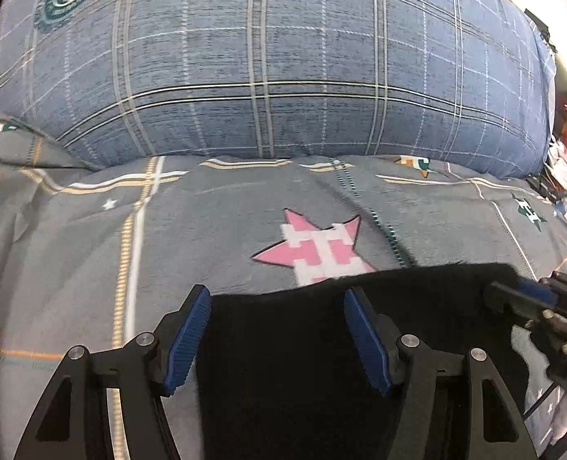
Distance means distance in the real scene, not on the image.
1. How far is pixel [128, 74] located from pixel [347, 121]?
27.5 cm
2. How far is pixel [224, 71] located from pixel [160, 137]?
10.9 cm
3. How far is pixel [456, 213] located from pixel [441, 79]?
20.9 cm
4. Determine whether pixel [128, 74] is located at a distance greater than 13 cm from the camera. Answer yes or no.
yes
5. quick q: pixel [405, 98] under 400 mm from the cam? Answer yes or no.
yes
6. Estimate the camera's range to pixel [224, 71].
23.3 cm
